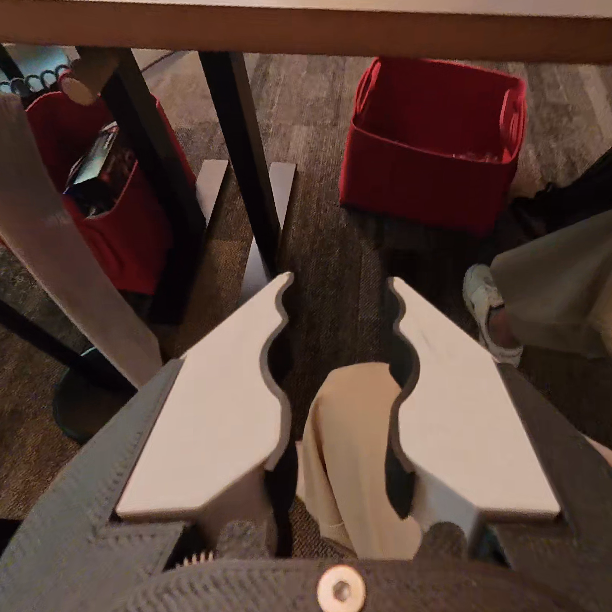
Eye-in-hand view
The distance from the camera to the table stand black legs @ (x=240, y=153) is 84.0 cm.
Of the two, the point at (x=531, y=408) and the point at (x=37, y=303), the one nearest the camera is the point at (x=531, y=408).
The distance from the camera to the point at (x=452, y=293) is 97.1 cm.
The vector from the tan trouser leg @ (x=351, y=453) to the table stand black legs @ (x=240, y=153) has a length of 71.4 cm.
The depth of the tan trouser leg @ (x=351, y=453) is 27.4 cm.
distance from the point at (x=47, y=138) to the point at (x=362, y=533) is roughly 121.2 cm
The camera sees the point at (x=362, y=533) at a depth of 24.9 cm.
